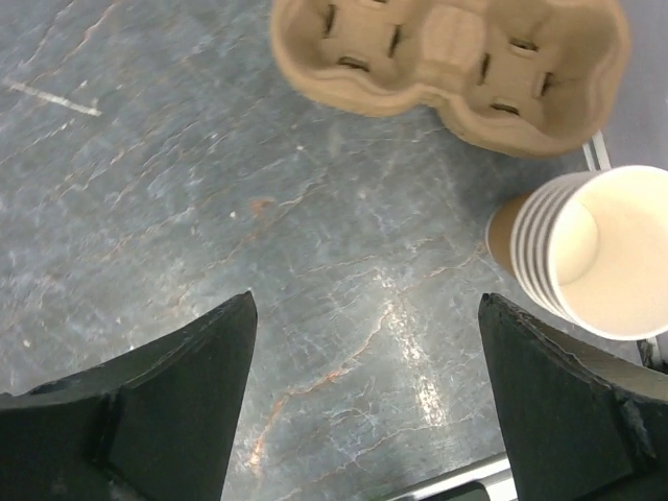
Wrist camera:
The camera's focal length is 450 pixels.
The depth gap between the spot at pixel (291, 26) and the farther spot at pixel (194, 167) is three inches.
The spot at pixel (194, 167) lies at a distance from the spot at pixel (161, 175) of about one inch.
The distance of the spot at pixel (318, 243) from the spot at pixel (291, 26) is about six inches.
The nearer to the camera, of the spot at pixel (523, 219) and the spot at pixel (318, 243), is the spot at pixel (523, 219).
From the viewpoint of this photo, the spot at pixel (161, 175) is fourteen inches away.
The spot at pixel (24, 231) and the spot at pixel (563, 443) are sixteen inches apart.
